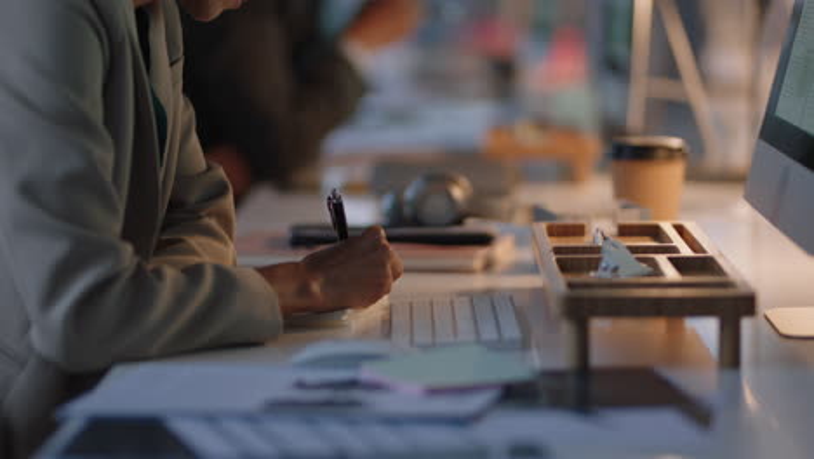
Input: Does a 1 foot opening suffice to grasp the wooden organizer tray near 642,296 across its width?
Output: yes
Input: Find the distance between the keyboard near 454,320 and the camera.
Output: around 5 feet
Input: distance camera the wooden organizer tray near 642,296
Output: around 5 feet
Input: What's the range from the camera to the headphone near 430,200?
Output: around 7 feet
